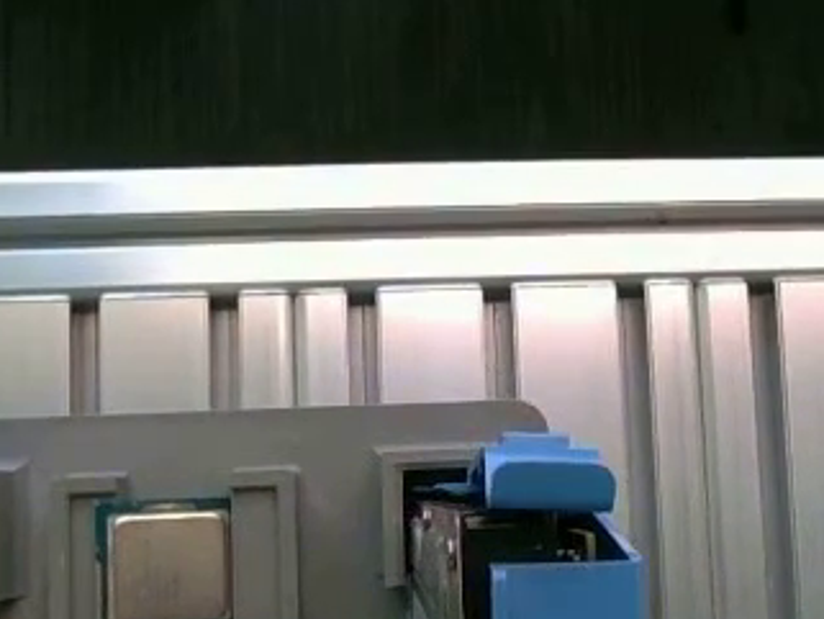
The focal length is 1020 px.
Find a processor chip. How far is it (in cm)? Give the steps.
Pixel: (165, 553)
Endpoints: (100, 573), (225, 570)
Size in the image = sqrt((225 - 100)**2 + (573 - 570)**2) = 125 px
True size ~ 3.2 cm
Depth = focal length * true size / size in the image = 1020 * 3.2 / 125 = 26.1 cm
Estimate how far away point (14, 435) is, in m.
0.28
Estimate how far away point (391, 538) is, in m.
0.27
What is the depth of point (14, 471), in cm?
27.1
